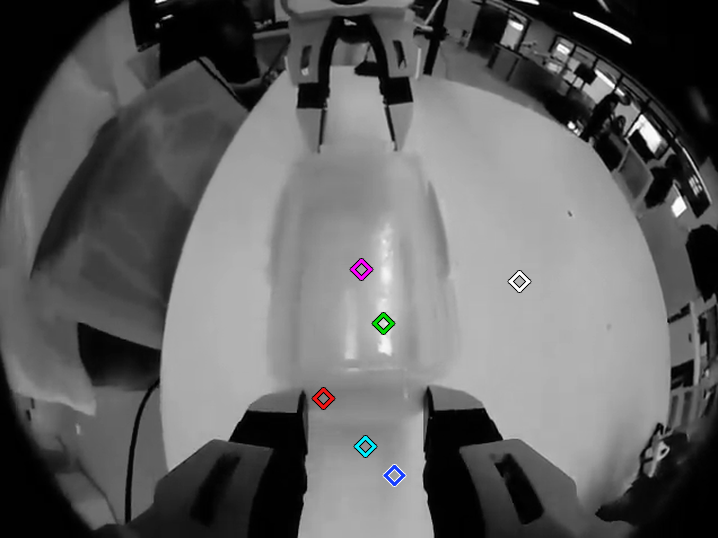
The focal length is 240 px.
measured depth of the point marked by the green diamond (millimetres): 181
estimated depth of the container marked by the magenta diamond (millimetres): 206
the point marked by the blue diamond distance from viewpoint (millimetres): 148
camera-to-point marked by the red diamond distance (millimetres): 107
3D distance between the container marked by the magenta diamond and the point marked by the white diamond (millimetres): 186
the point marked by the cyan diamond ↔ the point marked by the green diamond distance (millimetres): 109
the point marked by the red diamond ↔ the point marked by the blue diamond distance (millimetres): 130
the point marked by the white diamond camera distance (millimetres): 232
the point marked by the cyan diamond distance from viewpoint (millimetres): 160
